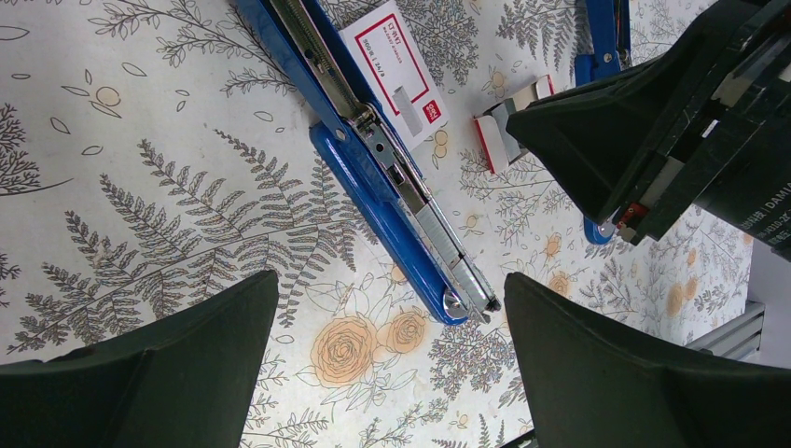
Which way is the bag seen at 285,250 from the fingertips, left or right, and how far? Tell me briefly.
I can't see the bag here.

Find a stapler. Give the pixel, then the depth in inches.
373,177, 7.6 inches

